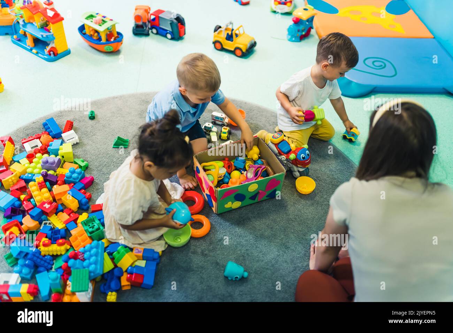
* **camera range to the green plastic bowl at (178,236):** 2.18m.
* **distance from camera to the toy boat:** 3.16m.
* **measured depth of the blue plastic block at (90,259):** 2.01m.
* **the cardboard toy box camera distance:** 2.22m.
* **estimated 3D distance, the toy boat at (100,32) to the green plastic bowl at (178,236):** 1.57m.
